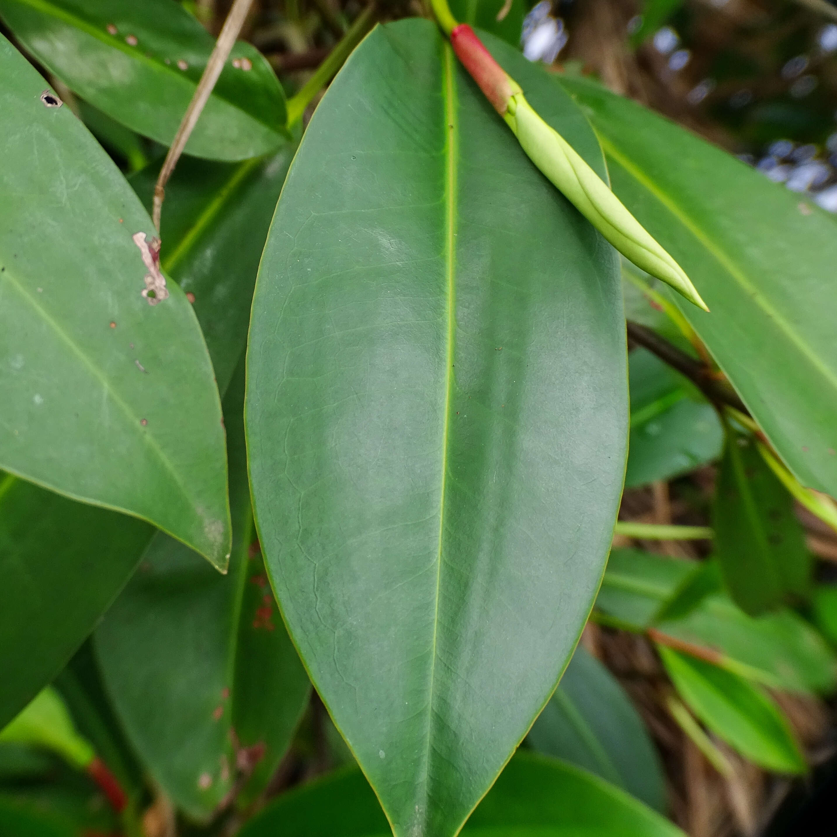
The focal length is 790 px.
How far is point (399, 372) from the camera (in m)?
0.126
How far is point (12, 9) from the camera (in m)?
0.149
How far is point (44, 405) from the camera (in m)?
0.113
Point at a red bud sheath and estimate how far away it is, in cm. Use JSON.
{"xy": [482, 67], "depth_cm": 15.1}
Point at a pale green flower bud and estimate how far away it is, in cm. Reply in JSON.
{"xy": [593, 196], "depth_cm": 13.0}
